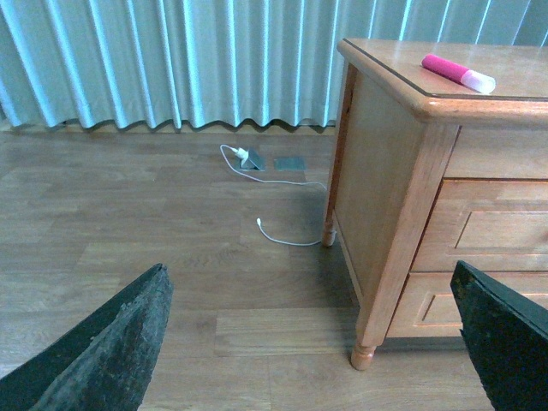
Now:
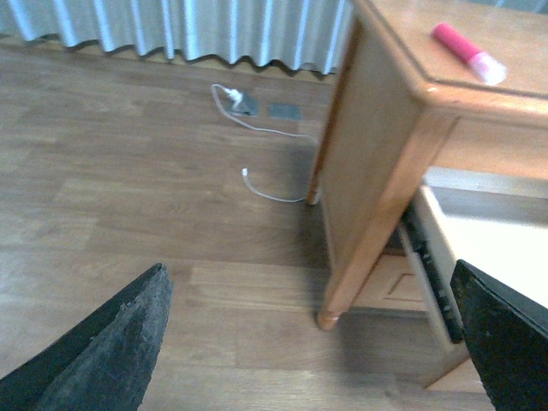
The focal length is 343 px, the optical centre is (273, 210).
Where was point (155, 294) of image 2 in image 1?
on the gripper
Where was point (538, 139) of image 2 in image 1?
[540, 139]
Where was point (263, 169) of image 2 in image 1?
[276, 217]
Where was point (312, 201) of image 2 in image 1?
[329, 242]
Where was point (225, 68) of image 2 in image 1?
[230, 131]
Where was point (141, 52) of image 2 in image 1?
[152, 126]
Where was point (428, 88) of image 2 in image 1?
[429, 102]
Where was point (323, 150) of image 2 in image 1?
[334, 187]
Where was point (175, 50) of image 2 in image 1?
[183, 121]
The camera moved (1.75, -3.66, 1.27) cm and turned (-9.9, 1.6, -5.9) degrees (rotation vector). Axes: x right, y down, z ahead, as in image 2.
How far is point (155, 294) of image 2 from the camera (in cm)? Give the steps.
In image 1: it moves with the camera, so can't triangulate
Depth by eye ≈ 8.9 cm
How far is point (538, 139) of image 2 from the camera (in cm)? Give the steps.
In image 1: (540, 139)
Lens distortion: small
With the camera's turn undone = (540, 139) rotated by (9.9, -1.6, 5.9) degrees = (545, 105)
Shift in y = 105 − 139 = -34 px
Pixels from centre = 105 − 210 = -105 px
Depth = (focal length × move down − pixels from centre × move ahead) ÷ shift = (343 × (-3.66) − (-105) × 1.27) ÷ (-34) = (-1255.38 − (-133.35)) ÷ (-34) = -1122.03 ÷ (-34) = 33.0 cm
